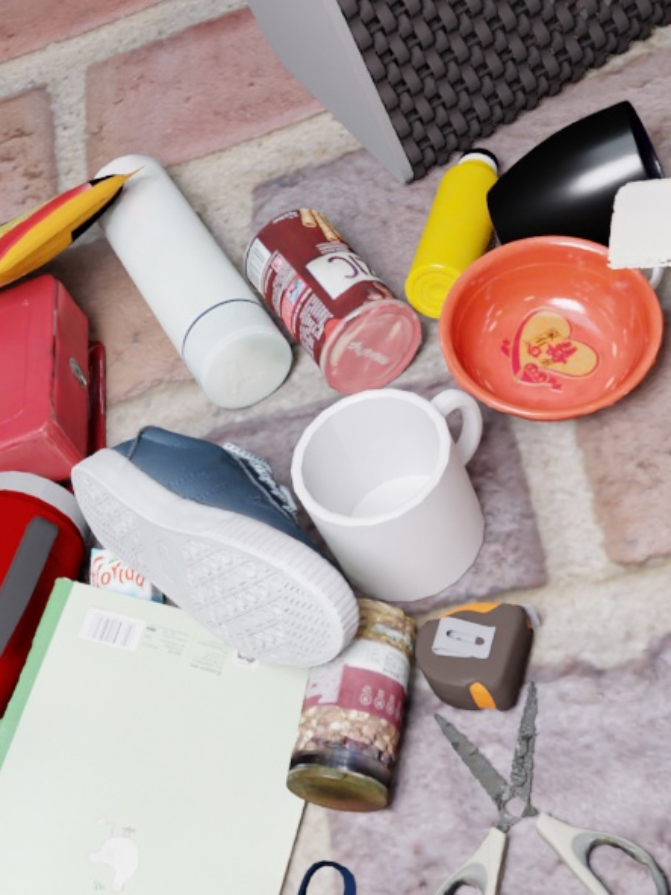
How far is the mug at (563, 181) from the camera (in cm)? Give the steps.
Opposite edges: (492, 232), (654, 150)
Physical size across the line of sight ≈ 11.4 cm
Apparent size = √((654 - 492)² + (232 - 150)²) = 182 px
Focal length ≈ 1390 px
Distance = focal length × physical size / apparent size = 1390 × 11.4 / 182 = 87.1 cm
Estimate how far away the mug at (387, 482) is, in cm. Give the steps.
Opposite edges: (387, 388), (387, 602)
Physical size across the line of sight ≈ 12.4 cm
Apparent size = 602 - 388 = 214 px
Distance = focal length × physical size / apparent size = 1390 × 12.4 / 214 = 80.5 cm
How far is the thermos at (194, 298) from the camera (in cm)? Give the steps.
Opposite edges: (106, 163), (268, 397)
Physical size across the line of sight ≈ 20.1 cm
Apparent size = √((268 - 106)² + (397 - 163)²) = 285 px
Distance = focal length × physical size / apparent size = 1390 × 20.1 / 285 = 98.0 cm
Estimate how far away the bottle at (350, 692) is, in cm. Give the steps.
Opposite edges: (373, 599), (335, 810)
Physical size across the line of sight ≈ 11.8 cm
Apparent size = √((373 - 335)² + (810 - 599)²) = 214 px
Distance = focal length × physical size / apparent size = 1390 × 11.8 / 214 = 76.6 cm
